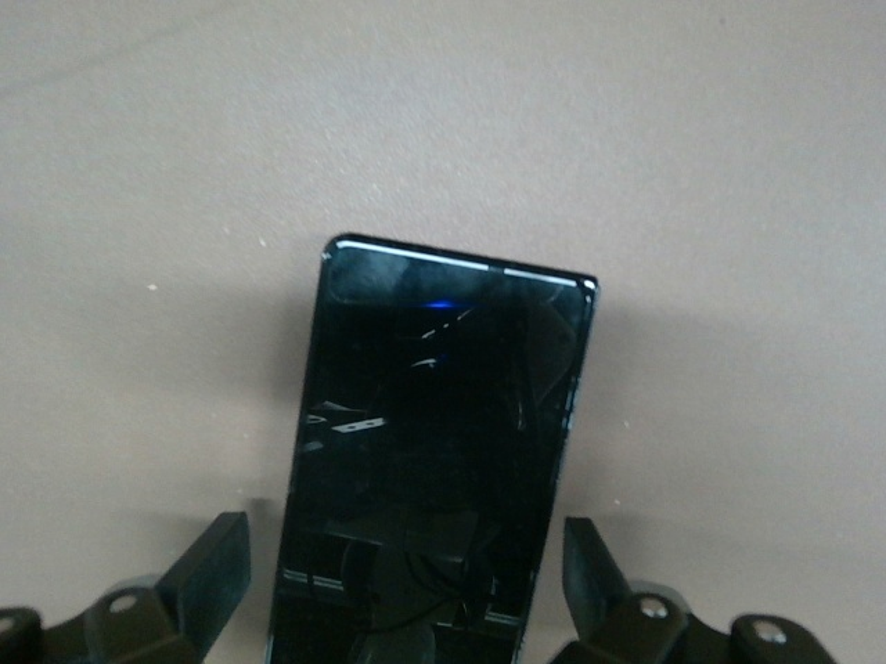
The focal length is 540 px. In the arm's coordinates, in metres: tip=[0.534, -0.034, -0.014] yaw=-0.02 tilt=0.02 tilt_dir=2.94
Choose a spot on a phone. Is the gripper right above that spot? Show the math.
Phone: at (447, 356)
Spot straight below the gripper: (411, 529)
Offset right in the image ≈ 0.011 m
Offset up in the image ≈ 0.056 m
Image right, in the arm's axes = (cos(yaw), sin(yaw)) = (cos(-0.02), sin(-0.02)) = (1.000, -0.020)
Image up, in the arm's axes = (-sin(yaw), cos(yaw)) = (0.020, 1.000)
Move = offset right × image right + offset up × image up = 0.011 × (1.000, -0.020) + 0.056 × (0.020, 1.000) = (0.012, 0.056) m
New position = tip + move = (0.534, -0.034) + (0.012, 0.056) = (0.546, 0.022) m
Distance to move = √(0.012² + 0.056²) = 0.057 m
Lined up (within 0.02 m)? 0.057 ≥ 0.02, so no
